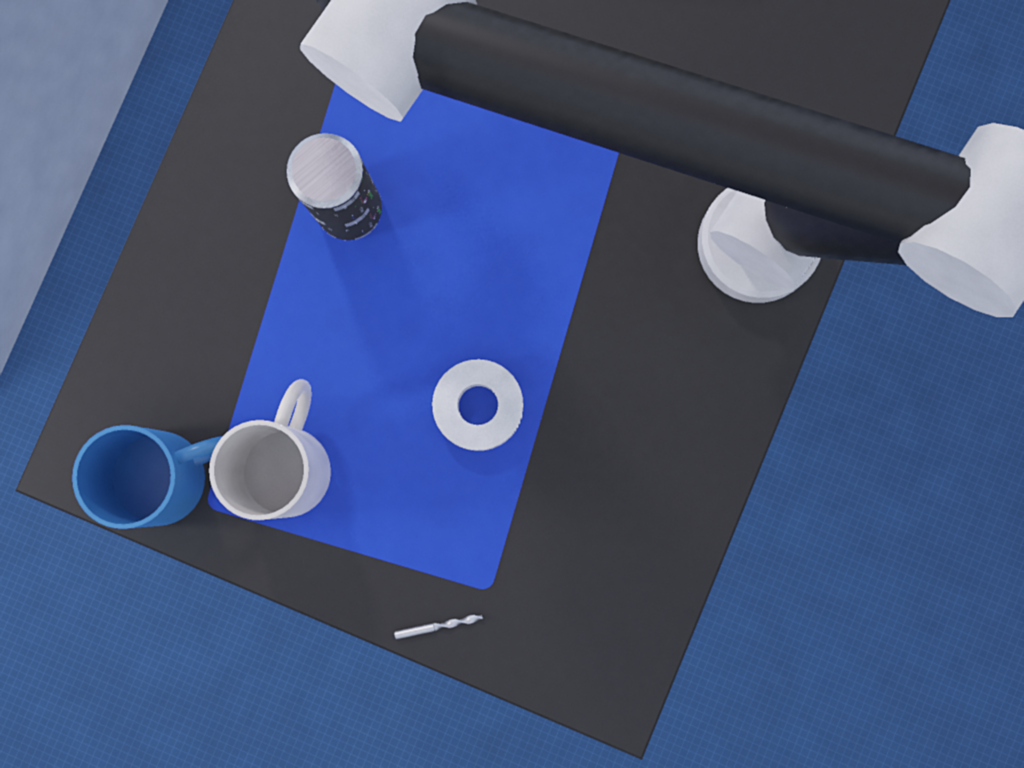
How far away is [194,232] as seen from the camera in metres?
1.111

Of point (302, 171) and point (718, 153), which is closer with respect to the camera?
point (718, 153)

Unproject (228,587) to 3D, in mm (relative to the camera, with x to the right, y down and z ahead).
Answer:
(-362, 260, 1784)

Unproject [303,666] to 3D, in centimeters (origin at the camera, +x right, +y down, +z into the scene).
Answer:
(-26.5, 35.9, 177.5)

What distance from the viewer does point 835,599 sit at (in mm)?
1770

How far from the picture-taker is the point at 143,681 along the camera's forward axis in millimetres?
1777

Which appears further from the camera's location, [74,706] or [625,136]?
[74,706]

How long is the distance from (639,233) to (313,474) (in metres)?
0.321

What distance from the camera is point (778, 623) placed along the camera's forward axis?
1.769 meters

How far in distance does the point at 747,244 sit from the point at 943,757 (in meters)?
1.049

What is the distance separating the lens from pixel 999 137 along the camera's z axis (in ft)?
2.405

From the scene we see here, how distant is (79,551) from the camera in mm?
1791

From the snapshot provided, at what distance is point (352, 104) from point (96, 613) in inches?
36.88

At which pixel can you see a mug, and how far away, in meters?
(140, 476), 1.091 meters

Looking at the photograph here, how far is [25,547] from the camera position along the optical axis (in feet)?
5.882

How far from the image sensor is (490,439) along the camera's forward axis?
1.074 m

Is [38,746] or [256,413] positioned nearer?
[256,413]

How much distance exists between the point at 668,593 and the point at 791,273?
0.276 meters
